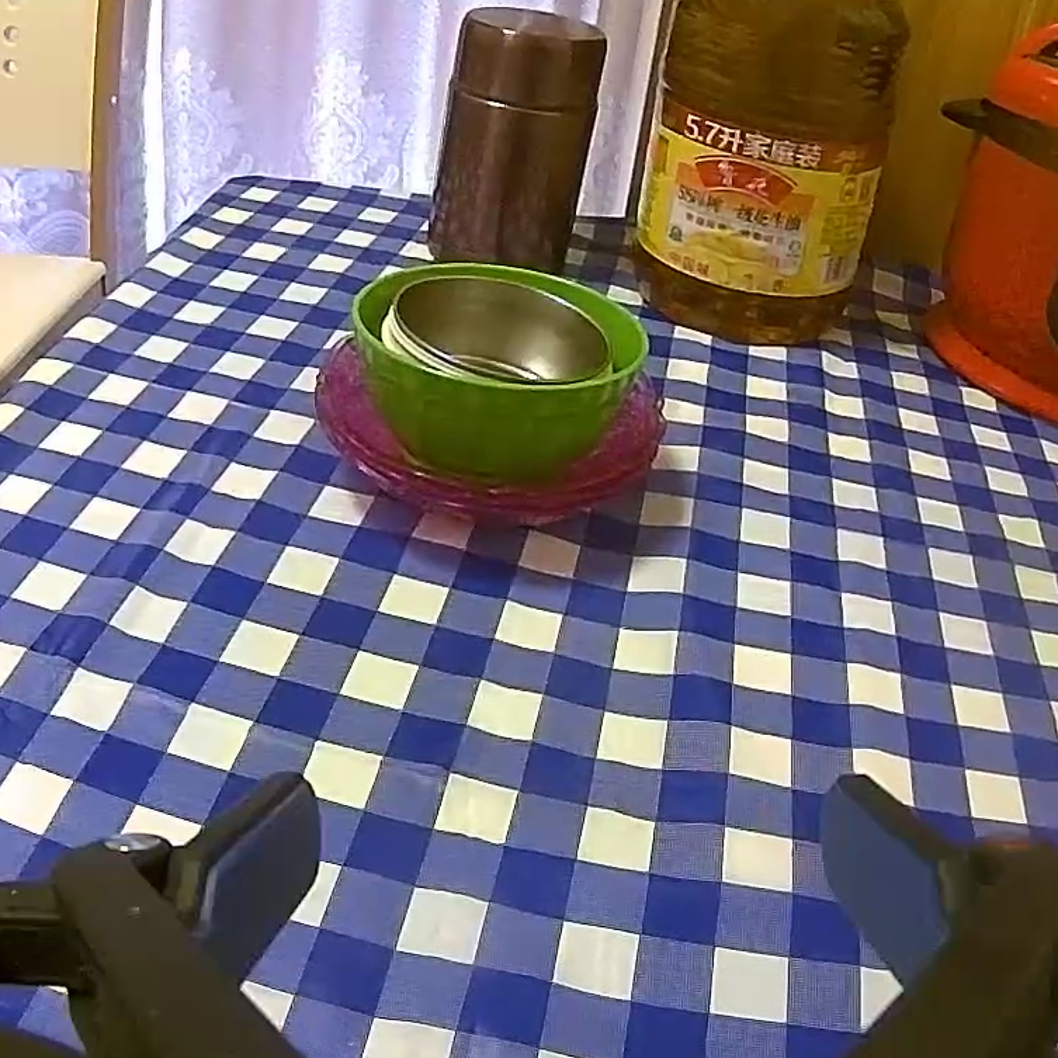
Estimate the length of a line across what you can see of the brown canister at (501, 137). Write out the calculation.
Real size ≈ 11.0 cm
Edge pixels: (443, 129), (589, 149)
Apparent size = sqrt((589 - 443)^2 + (149 - 129)^2) = 147 px
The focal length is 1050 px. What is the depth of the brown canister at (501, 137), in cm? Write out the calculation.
Distance from the camera = focal length * real size / apparent size = 1050 * 11.0 / 147 = 78.6 cm
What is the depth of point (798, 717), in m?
0.453
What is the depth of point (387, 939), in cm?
33.7
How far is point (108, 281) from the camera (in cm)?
152.4
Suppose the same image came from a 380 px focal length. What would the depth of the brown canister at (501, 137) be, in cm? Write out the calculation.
Distance from the camera = focal length * real size / apparent size = 380 * 11.0 / 147 = 28.4 cm
